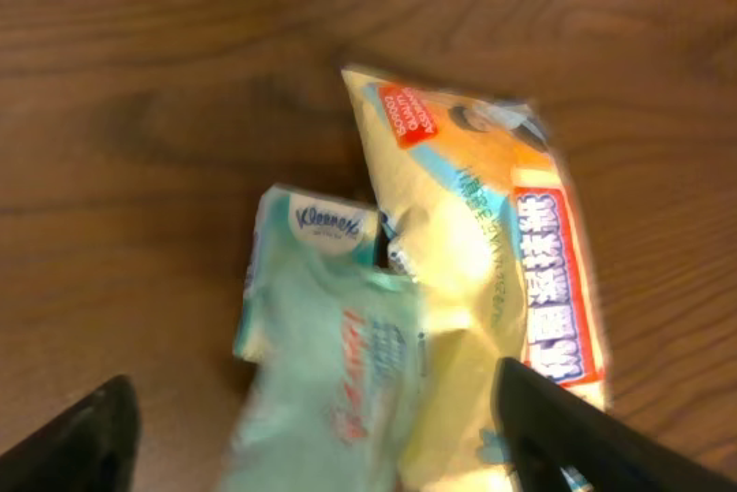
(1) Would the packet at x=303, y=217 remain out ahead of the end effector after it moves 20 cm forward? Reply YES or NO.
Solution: NO
